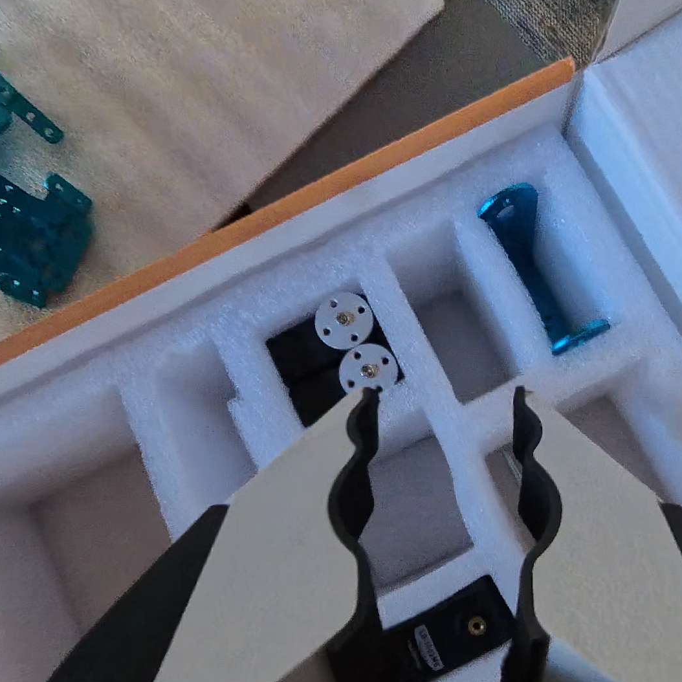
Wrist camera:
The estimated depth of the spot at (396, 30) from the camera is 30 cm.
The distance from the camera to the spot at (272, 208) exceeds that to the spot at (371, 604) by 11 cm.
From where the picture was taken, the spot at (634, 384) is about 17 cm away.
